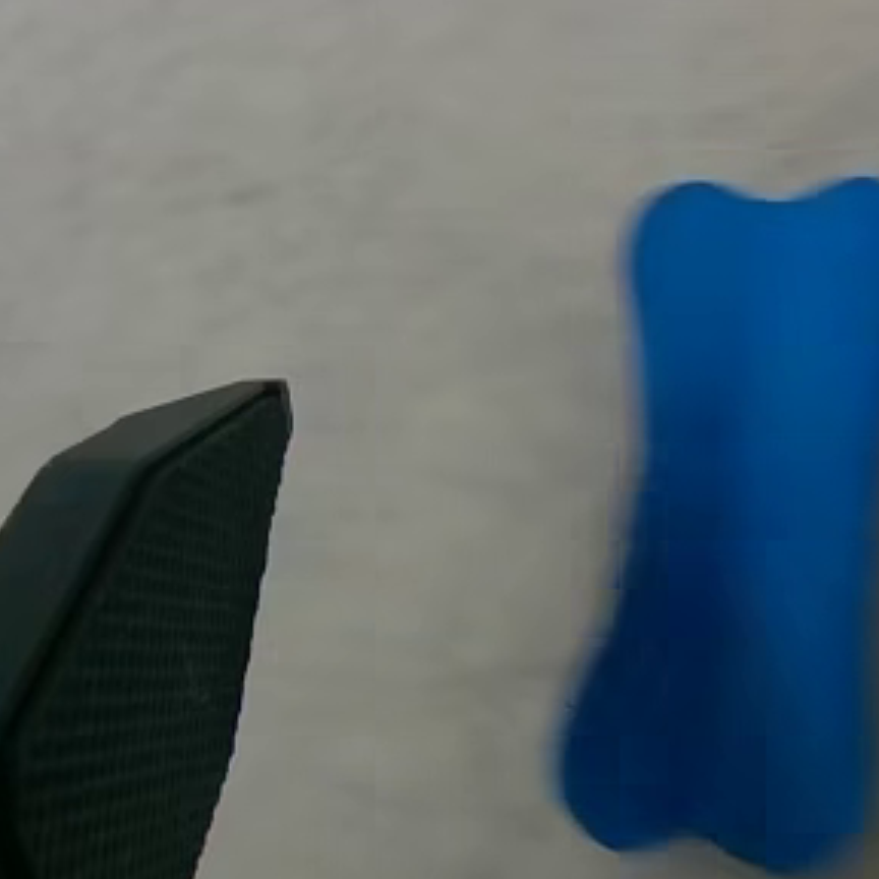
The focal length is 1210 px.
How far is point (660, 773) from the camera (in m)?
0.126
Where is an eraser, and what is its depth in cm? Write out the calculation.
Pixel: (752, 511)
Opposite edges: (704, 837), (794, 197)
Apparent size = sqrt((794 - 704)^2 + (837 - 197)^2) = 646 px
Physical size ≈ 7.4 cm
Depth = focal length * physical size / apparent size = 1210 * 7.4 / 646 = 13.9 cm
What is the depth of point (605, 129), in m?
0.191
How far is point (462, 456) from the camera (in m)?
0.176
